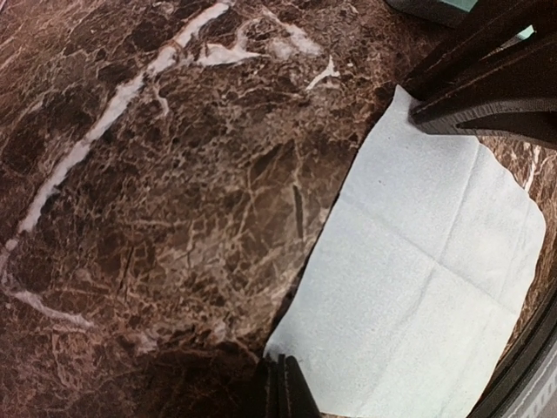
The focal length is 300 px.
Depth to the surface at (231, 213), please. No need to be exact.
=> ~92 mm
The surface at (39, 315) from the surface at (231, 213), distance? No need to be exact.
=> ~78 mm
How far does the surface at (312, 147) lie from the point of view of this shot? No need to be exact.
=> ~97 mm
Checking: how far is the surface at (515, 182) from my camera right now? No need to be exact.
=> ~121 mm
Is the surface at (137, 225) or is the surface at (469, 230) the farther one from the camera?
=> the surface at (469, 230)
In this picture, how far from the camera is the surface at (39, 315)? No need to be exact.
=> ~78 mm
How far off is the surface at (392, 401) from whoever took this picture? No need to be exact.
=> ~106 mm
How much is the distance from the surface at (515, 182) to the surface at (392, 401)? No need to be exact.
=> ~125 mm
